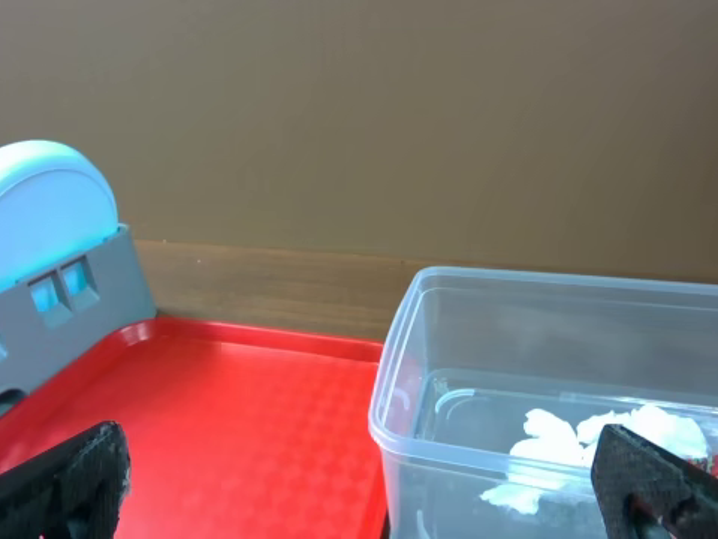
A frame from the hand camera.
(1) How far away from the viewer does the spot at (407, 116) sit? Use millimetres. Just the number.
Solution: 566
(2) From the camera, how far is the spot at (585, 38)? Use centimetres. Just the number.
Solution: 49.0
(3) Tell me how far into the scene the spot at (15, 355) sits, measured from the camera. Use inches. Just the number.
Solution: 14.8
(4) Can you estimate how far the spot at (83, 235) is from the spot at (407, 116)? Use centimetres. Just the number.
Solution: 36.4
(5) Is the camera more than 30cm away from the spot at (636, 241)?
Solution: Yes.
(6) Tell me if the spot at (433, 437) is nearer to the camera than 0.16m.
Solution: No.
